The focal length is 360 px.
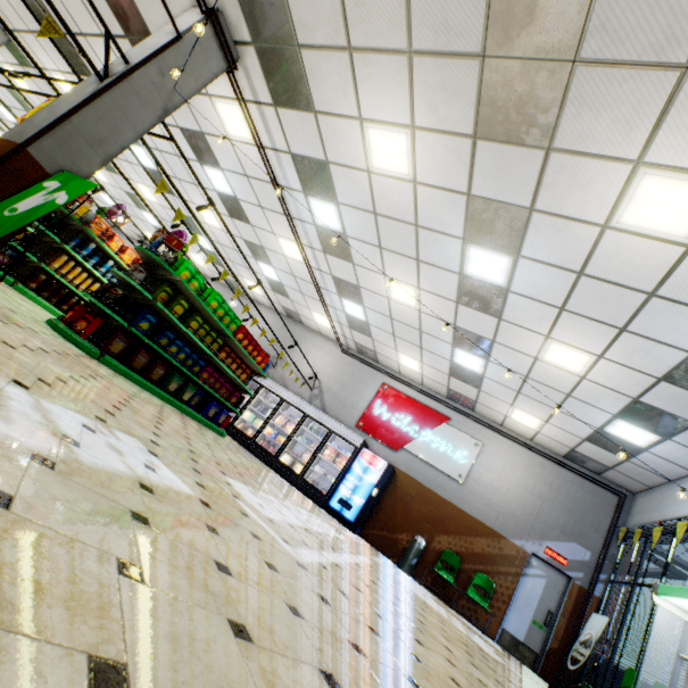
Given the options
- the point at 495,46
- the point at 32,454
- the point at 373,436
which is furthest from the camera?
the point at 373,436

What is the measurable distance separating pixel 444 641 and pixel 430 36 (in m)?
6.62

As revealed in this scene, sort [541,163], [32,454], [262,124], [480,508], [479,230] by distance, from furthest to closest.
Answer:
[480,508] → [262,124] → [479,230] → [541,163] → [32,454]

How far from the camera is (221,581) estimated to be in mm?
1536

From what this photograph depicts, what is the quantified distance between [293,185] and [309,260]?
2.55 metres

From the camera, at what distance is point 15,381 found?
206 cm

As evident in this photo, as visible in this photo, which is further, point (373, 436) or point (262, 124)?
point (373, 436)

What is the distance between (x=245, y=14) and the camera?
5.08 metres

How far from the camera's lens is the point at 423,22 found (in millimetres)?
3940

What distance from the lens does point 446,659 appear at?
326 centimetres

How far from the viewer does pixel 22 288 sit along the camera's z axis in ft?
24.4

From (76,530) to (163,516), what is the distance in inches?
25.3

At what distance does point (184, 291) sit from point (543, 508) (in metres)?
10.6

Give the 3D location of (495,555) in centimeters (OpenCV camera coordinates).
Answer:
(397, 556, 976)

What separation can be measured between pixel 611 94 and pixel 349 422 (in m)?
10.4

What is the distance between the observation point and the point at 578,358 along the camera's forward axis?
6.88 meters

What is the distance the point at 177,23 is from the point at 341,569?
24.9 ft

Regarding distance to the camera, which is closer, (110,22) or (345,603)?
(345,603)

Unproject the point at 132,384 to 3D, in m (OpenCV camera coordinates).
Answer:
(-3.61, 0.69, 6.14)

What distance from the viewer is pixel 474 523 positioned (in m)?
10.2

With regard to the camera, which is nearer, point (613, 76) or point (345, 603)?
point (345, 603)

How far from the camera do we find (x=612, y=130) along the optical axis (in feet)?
12.4

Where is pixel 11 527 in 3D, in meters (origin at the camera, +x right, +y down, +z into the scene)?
(-0.88, 0.49, 0.96)
